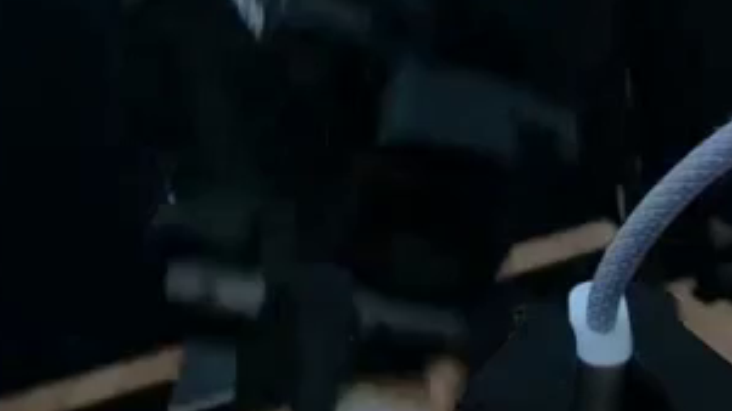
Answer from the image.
How far from the camera would you say pixel x=161, y=375 is (centimetres)?
Answer: 72.9 centimeters
Am I right that pixel x=652, y=1 is closer to the camera than pixel x=560, y=339, or not? Reply YES or NO.
Answer: NO
Compare the depth of pixel x=509, y=392 and pixel x=708, y=239. Which is farther?
Answer: Pixel x=708, y=239
how far between pixel x=652, y=1 and pixel x=708, y=239
(in centimetres)
Answer: 20.8 centimeters
the camera and pixel x=42, y=96 less than 40 centimeters apart? Reply YES or NO.
Answer: NO
